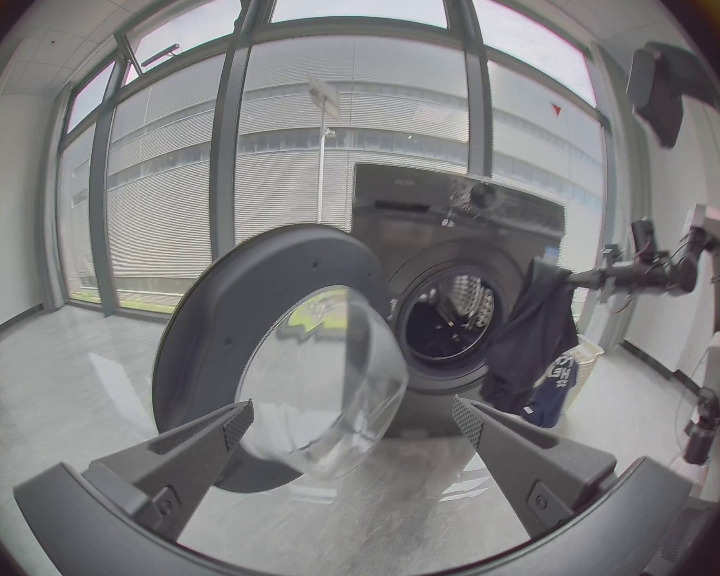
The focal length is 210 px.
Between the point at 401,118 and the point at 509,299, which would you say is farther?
the point at 401,118

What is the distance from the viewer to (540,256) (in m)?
0.462

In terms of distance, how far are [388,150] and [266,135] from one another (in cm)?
73.9

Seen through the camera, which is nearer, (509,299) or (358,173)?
(358,173)

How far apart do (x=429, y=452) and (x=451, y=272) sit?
0.622 m

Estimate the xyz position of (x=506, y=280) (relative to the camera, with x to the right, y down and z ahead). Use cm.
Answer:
(38.2, -2.3, 49.1)

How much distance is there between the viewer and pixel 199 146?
936mm

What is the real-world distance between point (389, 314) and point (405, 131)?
45.48 inches

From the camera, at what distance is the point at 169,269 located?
3.907 feet

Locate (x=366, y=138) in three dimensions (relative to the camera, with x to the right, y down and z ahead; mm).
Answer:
(47, -862, 1074)

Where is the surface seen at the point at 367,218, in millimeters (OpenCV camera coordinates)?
(17, -151, 450)

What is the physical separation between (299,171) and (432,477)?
1.522 m

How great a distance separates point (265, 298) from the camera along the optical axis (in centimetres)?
20.3

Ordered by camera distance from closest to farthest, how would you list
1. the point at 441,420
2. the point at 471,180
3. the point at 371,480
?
the point at 471,180 < the point at 371,480 < the point at 441,420

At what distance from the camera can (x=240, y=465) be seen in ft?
0.642

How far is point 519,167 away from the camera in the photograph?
1.024 meters

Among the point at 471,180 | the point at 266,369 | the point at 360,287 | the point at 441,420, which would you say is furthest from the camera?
the point at 441,420

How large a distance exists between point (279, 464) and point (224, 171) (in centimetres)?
135.4

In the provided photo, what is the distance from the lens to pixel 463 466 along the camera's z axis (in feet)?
1.755

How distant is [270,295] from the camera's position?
20.7 centimetres

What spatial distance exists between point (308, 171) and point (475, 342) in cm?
117.3

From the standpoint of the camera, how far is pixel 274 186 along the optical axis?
3.671 feet

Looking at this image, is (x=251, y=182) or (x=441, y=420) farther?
(x=251, y=182)
